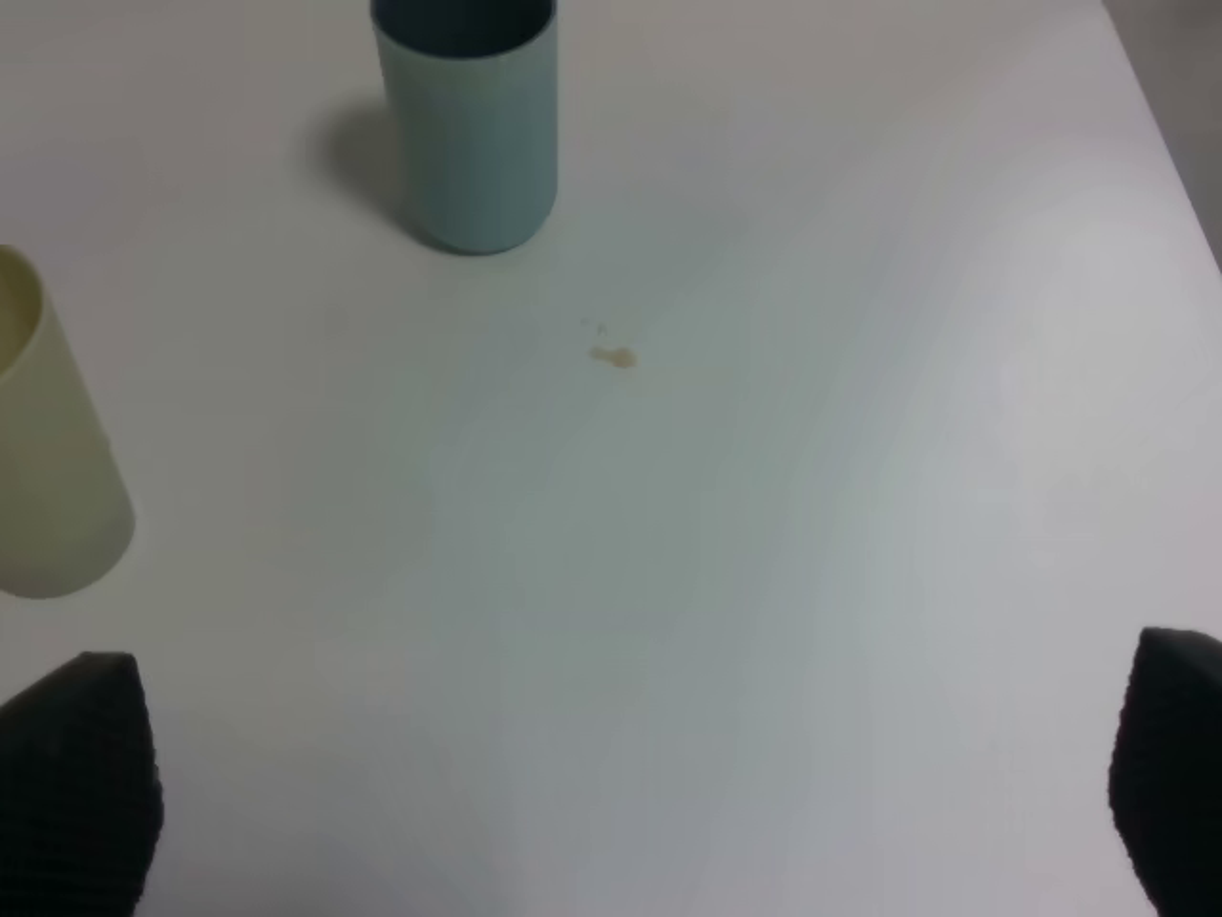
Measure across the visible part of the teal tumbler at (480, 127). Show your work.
Physical size ≈ 6.2 cm
Edges: (396, 127), (556, 127)
Size in the image = 556 − 396 = 160 px
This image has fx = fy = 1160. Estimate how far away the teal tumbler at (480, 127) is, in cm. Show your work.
Distance = focal length × physical size ÷ size in the image = 1160 × 6.2 ÷ 160 = 45.0 cm
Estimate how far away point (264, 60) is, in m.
0.569
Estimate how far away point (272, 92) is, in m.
0.554
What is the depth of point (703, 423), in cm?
44.5
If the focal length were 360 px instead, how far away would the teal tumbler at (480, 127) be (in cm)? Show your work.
Distance = focal length × physical size ÷ size in the image = 360 × 6.2 ÷ 160 = 13.9 cm
